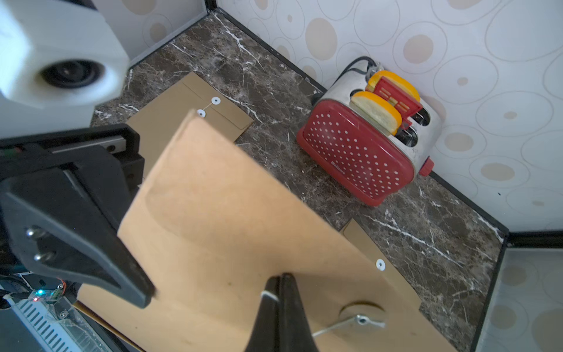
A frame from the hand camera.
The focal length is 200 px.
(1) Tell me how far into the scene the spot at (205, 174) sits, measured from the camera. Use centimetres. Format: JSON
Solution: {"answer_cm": 7.0}
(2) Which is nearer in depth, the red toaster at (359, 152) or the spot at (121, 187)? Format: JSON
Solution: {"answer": "spot at (121, 187)"}
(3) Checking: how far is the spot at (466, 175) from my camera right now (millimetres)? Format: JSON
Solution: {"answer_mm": 550}
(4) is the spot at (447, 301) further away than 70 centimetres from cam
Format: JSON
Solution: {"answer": false}
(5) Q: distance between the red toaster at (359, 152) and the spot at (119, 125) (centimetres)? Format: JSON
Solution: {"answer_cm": 38.3}
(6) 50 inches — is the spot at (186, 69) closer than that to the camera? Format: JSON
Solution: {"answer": true}
